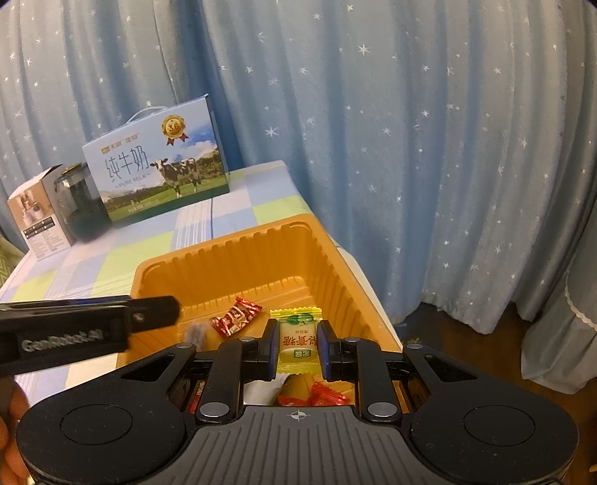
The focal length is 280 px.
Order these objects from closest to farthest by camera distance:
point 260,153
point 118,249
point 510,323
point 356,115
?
point 118,249, point 356,115, point 260,153, point 510,323

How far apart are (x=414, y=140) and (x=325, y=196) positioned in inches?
11.64

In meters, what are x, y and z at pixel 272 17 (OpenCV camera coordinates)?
(-0.061, -0.540, 0.530)

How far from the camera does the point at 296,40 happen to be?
1.834 feet

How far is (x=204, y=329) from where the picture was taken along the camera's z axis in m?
0.290

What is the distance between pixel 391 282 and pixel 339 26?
802 millimetres

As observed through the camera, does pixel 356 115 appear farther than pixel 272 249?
Yes

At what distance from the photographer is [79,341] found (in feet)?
0.267

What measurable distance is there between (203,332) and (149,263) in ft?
0.338

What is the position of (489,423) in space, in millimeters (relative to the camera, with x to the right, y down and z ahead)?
(42, 39, 43)

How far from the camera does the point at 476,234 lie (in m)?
0.844

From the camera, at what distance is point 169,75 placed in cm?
56.0

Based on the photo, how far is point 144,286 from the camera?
0.935 feet

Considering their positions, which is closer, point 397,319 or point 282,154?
point 282,154

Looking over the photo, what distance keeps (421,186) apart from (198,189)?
0.621m

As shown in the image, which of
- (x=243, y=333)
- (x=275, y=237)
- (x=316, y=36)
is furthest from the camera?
(x=316, y=36)

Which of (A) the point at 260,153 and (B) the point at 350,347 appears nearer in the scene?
(B) the point at 350,347

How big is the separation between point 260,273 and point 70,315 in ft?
0.861

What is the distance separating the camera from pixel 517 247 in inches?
29.22

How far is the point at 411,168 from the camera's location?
74.4 cm

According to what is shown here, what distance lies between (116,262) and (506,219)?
1.026 metres

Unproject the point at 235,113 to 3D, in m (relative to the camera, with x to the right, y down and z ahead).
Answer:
(-0.155, -0.321, 0.654)

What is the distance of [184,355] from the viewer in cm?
8.1
